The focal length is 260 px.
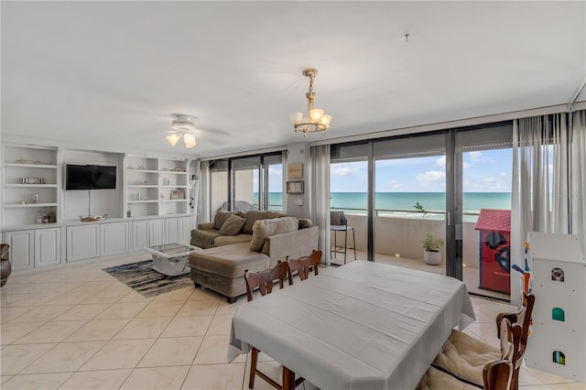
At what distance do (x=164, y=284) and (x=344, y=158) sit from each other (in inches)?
145

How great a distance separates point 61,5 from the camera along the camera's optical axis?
138 centimetres

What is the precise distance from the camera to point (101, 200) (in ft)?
19.5

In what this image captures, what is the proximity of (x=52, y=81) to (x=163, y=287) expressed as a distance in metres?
2.88

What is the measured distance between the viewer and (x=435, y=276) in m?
2.20

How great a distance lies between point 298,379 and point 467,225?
324 cm

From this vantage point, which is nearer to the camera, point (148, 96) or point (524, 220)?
point (148, 96)

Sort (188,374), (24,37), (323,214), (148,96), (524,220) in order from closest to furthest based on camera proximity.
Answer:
(24,37) < (188,374) < (148,96) < (524,220) < (323,214)

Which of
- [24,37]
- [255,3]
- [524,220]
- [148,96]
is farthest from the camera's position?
[524,220]

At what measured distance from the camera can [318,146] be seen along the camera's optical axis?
5078 mm

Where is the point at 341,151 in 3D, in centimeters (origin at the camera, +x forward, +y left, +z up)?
(490, -92, 81)

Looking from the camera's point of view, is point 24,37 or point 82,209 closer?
point 24,37

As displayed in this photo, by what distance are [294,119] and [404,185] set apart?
2.60 m

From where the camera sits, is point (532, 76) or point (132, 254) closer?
point (532, 76)

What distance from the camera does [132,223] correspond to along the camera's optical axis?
5.85m

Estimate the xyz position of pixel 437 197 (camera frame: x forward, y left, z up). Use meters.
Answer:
(3.91, -2.15, -0.03)

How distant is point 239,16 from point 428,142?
11.4ft

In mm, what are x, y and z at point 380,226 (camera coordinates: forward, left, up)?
(4621, -1541, -557)

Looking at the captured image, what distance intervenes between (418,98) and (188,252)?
3982mm

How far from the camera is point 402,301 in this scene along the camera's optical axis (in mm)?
1728

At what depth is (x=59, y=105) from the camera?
2.99m

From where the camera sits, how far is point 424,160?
4.02 metres

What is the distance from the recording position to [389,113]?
3324 millimetres
